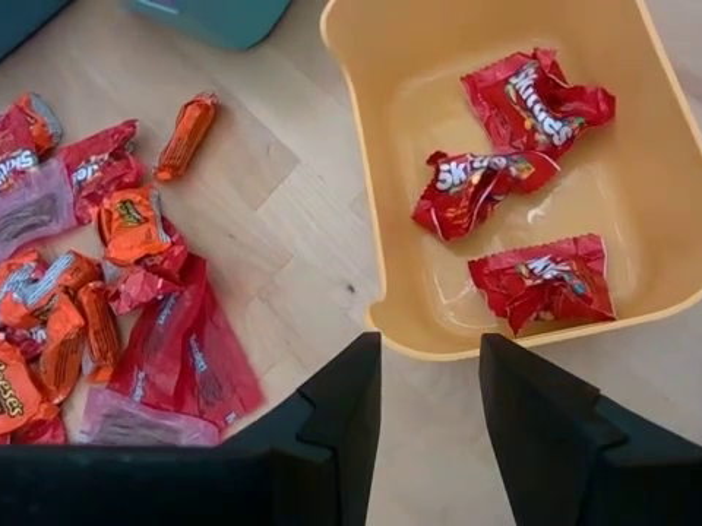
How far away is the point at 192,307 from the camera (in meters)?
0.309

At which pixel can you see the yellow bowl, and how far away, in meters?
(679,176), 0.182 meters

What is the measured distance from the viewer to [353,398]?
0.071 metres

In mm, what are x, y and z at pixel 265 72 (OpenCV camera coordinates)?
(-63, -143, 359)

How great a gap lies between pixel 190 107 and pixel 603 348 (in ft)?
1.033

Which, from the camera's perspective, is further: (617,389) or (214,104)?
(214,104)

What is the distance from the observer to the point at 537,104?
0.818ft

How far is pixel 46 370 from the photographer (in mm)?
335

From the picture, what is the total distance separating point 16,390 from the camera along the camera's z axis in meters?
0.341

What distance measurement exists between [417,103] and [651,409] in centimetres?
21.9

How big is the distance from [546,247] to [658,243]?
0.175ft

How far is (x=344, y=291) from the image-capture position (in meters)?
0.290

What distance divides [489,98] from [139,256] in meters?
0.240

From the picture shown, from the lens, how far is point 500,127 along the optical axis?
10.51 inches

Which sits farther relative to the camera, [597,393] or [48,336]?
[48,336]

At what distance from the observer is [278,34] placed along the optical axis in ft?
1.195

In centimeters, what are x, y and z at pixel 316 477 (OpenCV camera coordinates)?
(-0.3, 2.2, 4.8)
